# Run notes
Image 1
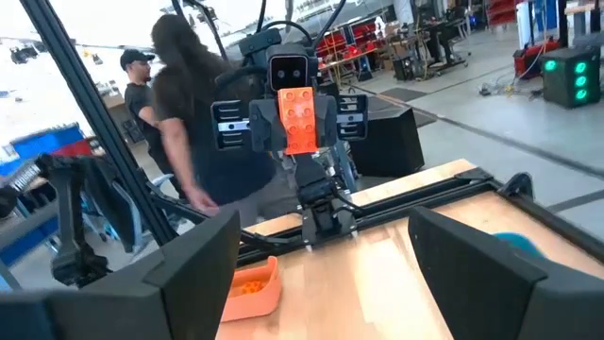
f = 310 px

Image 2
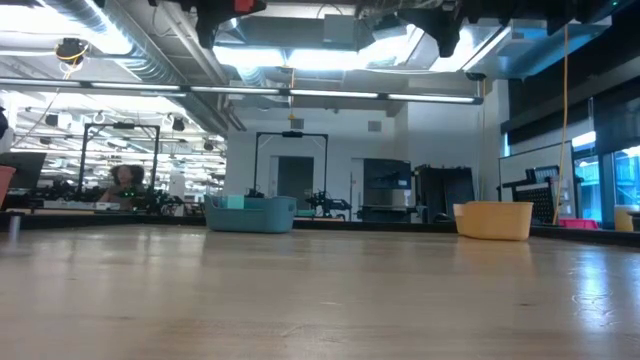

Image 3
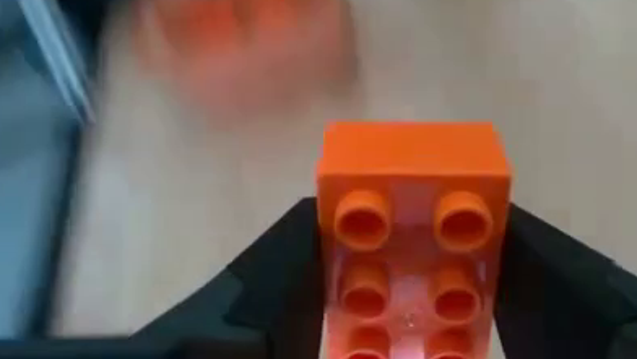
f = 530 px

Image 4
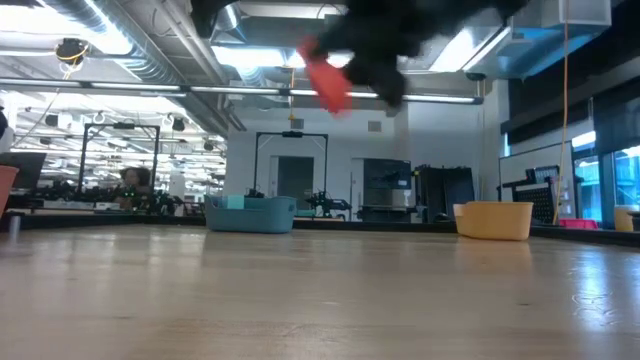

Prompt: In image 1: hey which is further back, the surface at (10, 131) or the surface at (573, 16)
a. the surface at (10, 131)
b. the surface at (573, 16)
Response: a

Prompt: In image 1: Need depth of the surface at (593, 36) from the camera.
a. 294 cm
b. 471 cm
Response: a

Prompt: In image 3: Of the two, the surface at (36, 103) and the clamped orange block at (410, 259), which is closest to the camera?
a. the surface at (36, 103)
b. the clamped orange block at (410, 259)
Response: b

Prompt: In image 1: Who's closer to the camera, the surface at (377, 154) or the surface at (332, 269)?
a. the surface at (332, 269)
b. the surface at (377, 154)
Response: a

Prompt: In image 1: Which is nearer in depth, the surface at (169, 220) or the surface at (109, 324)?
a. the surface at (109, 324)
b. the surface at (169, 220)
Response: a

